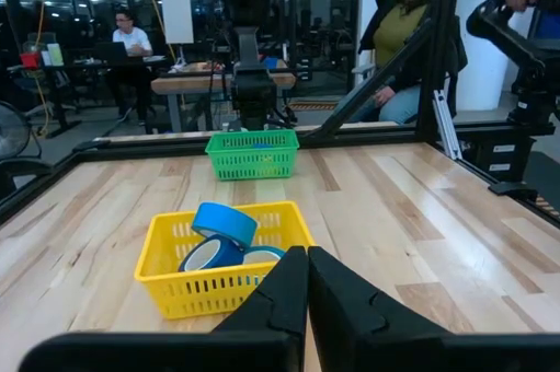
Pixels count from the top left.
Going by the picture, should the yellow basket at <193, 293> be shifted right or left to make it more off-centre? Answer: left
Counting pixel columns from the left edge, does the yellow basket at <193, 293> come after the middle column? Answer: no
